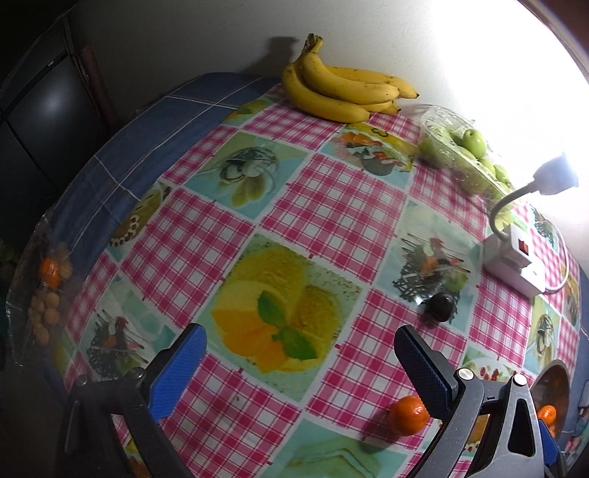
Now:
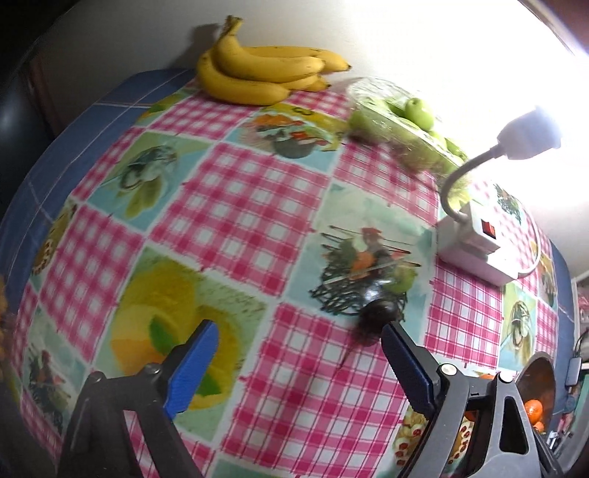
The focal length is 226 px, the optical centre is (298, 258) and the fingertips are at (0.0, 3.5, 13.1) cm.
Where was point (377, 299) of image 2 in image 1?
[439, 292]
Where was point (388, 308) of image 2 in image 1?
[448, 300]
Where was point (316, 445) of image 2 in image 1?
[384, 407]
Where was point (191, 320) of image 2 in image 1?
[299, 296]
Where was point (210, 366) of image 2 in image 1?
[312, 334]
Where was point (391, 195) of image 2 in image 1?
[451, 214]
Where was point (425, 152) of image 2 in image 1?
[478, 180]
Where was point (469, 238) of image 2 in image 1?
[508, 253]
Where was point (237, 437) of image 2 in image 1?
[323, 398]
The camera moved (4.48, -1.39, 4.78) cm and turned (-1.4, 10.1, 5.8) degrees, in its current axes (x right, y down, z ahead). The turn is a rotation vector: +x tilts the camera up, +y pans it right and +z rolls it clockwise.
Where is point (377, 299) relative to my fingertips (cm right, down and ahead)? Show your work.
Match in image 1: (439, 292)
Lens distortion: too large to triangulate
Depth ~ 14.9 cm
Right of the camera ~ 5.5 cm
Down from the camera ~ 2.8 cm
From the fingertips = (right, down, depth) - fingertips = (5.5, 2.8, 14.9) - (0.0, 3.5, 13.1) = (5.5, -0.7, 1.8) cm
Between the fingers? no
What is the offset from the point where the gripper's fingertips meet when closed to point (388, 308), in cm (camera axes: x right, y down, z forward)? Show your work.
Match in image 1: (448, 300)
Lens distortion: significant, but it mostly cancels in the depth
With the camera's turn undone = (448, 300) rotated by (1.4, -10.1, -5.8) degrees = (399, 279)
Disparity in y = 279 - 308 = -29 px
Pixels from centre = 279 - 258 = 21 px
Depth = (focal length * move down - pixels from centre * move ahead) / disparity = (226 * (-1.39) - 21 * 4.78) / (-29) = (-314.14 - 100.38) / (-29) = -414.52 / (-29) = 14.3 cm
Right of the camera ~ 6.2 cm
Down from the camera ~ 3.4 cm
From the fingertips = (right, down, depth) - fingertips = (6.2, 3.4, 14.3) - (0.0, 3.5, 13.1) = (6.2, -0.1, 1.2) cm
Between the fingers? no
